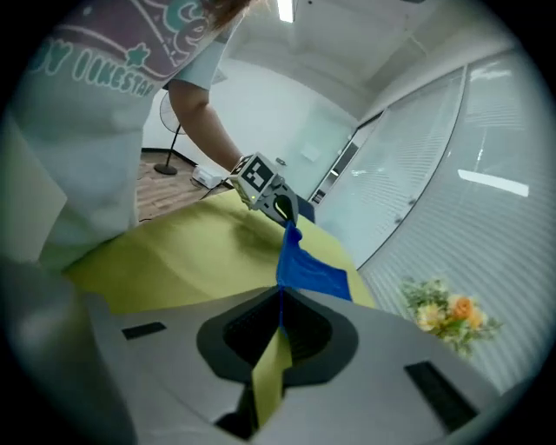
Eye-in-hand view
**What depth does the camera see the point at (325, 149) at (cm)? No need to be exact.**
204 centimetres

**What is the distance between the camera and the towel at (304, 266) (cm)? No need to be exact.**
31 centimetres

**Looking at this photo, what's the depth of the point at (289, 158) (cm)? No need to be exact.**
218 centimetres

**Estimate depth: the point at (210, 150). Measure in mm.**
295 millimetres

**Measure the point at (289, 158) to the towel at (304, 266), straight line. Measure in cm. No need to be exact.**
224 centimetres

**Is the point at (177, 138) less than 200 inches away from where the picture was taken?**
yep

